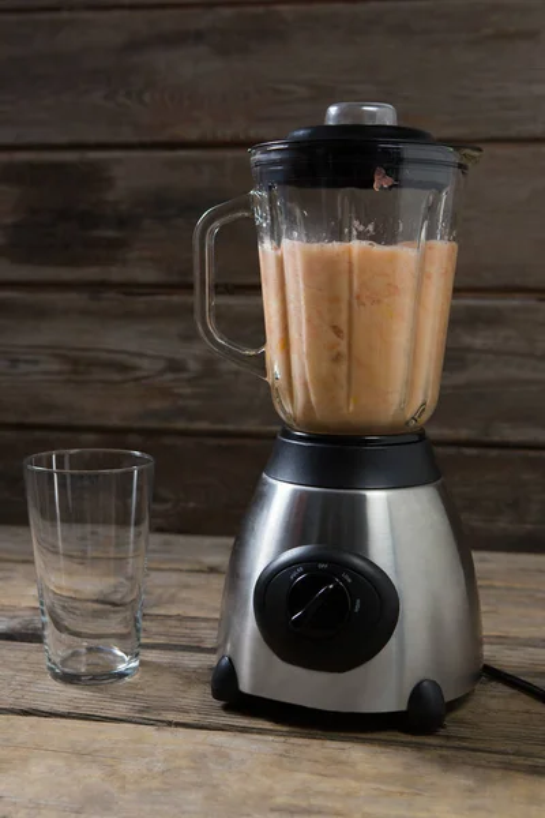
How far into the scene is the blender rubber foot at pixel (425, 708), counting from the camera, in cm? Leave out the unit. 97.0
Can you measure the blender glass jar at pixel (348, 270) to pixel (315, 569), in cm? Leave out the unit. 18.8
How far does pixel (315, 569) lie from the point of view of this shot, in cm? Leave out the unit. 96.7
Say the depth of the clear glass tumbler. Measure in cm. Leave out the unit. 103.2
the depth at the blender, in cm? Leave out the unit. 100.5
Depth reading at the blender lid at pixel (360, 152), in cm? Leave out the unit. 96.7
